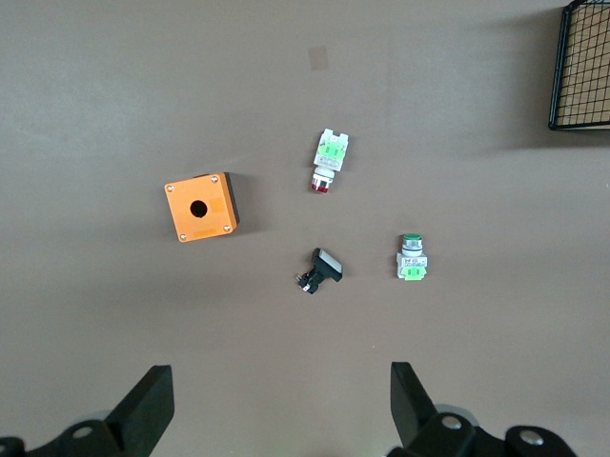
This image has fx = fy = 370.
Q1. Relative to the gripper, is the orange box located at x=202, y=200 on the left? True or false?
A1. true

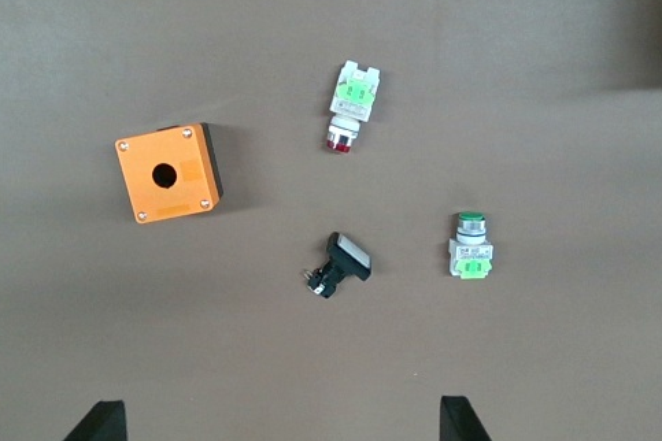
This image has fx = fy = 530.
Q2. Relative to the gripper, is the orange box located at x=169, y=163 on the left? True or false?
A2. true

